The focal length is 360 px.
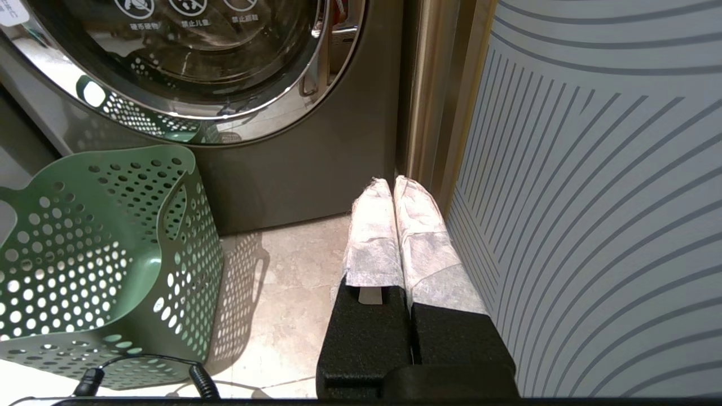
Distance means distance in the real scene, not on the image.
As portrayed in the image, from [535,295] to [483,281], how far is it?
0.300ft

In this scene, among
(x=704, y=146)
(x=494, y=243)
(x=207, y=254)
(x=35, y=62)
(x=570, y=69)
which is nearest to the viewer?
(x=704, y=146)

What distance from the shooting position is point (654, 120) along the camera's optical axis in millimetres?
174

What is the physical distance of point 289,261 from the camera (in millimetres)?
875

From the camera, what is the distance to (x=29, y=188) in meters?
0.62

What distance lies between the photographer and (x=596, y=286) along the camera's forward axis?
0.748 feet

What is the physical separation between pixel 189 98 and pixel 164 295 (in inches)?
13.28

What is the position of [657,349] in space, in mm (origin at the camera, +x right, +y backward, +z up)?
(157, -191, -78)

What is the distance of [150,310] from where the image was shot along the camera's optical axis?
1.702 feet

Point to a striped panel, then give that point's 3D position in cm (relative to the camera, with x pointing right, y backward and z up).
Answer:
(592, 197), at (14.0, -22.0, 0.3)

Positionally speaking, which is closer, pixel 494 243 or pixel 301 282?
pixel 494 243

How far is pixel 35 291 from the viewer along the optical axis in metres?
0.61

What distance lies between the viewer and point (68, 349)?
501 millimetres

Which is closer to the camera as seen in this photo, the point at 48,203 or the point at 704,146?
the point at 704,146

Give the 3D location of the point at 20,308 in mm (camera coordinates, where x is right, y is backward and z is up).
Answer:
(-555, -585, -171)

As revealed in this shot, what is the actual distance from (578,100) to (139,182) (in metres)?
0.78

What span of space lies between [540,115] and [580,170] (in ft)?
0.17

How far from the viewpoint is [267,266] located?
2.846 ft
